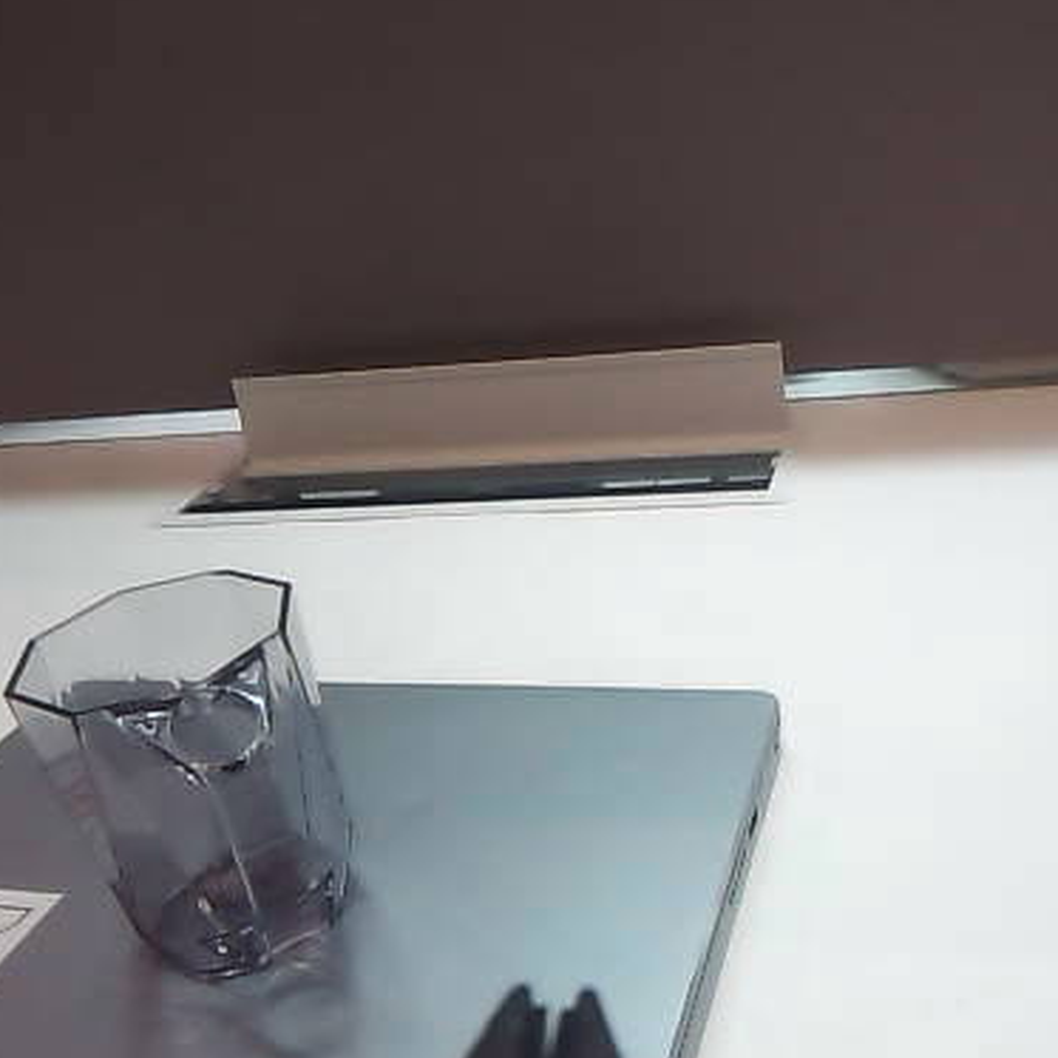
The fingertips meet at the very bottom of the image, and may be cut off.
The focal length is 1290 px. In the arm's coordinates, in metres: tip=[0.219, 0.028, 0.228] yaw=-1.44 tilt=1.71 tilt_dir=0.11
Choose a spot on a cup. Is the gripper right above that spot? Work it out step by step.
Cup: at (165, 707)
Going straight down, the gripper lands: below the image
Error right in the image ≈ -0.143 m
Error up in the image ≈ 0.221 m
Image right, in the arm's axes = (cos(yaw), sin(yaw)) = (cos(-1.44), sin(-1.44)) = (0.130, -0.991)
Image up, in the arm's axes = (-sin(yaw), cos(yaw)) = (0.991, 0.130)
Move = error right × image right + error up × image up = -0.143 × (0.130, -0.991) + 0.221 × (0.991, 0.130) = (0.200, 0.170) m
New position = tip + move = (0.219, 0.028) + (0.200, 0.170) = (0.419, 0.198) m
Distance to move = √(0.200² + 0.170²) = 0.262 m
Lined up (within 0.02 m)? 0.262 ≥ 0.02, so no
